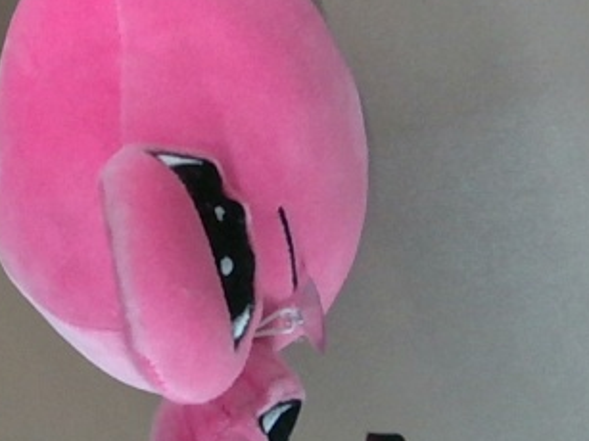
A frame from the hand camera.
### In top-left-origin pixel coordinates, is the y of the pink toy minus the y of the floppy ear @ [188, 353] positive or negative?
negative

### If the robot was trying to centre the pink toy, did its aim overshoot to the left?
no

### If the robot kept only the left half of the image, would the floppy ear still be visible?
yes

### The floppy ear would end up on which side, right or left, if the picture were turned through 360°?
left

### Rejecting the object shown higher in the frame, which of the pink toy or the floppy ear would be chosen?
the floppy ear

